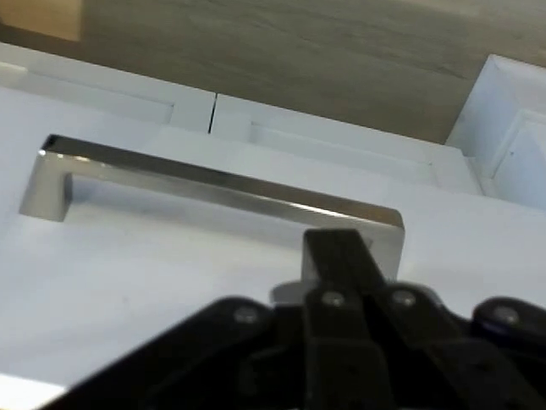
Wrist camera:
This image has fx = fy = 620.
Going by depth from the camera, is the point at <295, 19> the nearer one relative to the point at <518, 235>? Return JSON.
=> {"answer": false}
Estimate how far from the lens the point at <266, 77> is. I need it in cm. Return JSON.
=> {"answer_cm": 107.8}
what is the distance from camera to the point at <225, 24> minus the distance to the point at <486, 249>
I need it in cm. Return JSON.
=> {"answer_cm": 72.7}
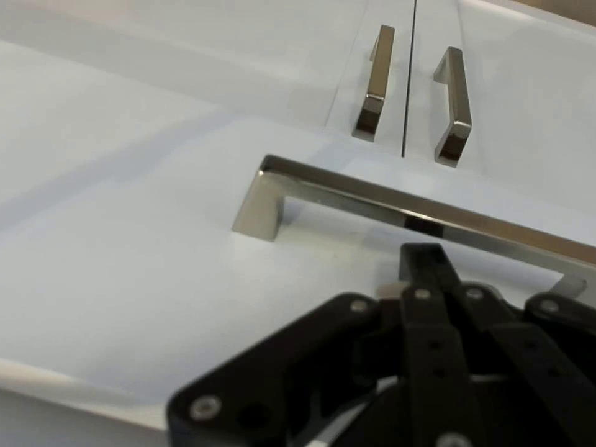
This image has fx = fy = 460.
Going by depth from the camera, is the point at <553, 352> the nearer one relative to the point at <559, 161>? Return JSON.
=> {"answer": true}
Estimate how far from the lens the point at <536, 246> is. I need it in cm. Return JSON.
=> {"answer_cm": 16.9}
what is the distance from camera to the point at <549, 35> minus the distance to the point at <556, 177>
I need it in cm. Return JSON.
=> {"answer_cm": 26.8}
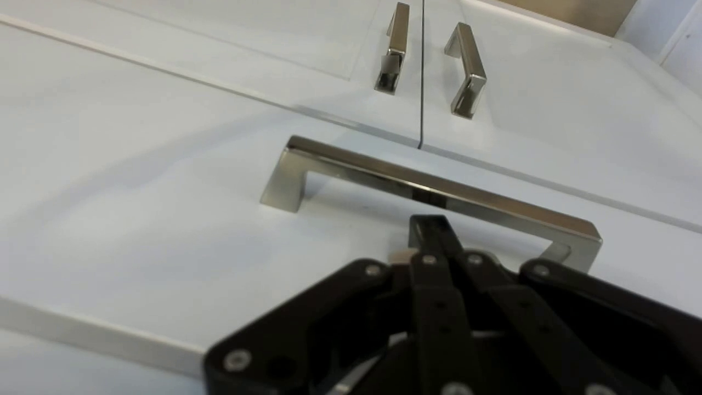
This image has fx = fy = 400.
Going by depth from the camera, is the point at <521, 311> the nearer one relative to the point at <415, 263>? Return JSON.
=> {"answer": true}
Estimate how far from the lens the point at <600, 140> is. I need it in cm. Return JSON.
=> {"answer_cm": 37.3}
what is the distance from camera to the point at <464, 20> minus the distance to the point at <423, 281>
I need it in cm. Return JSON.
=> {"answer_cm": 49.1}
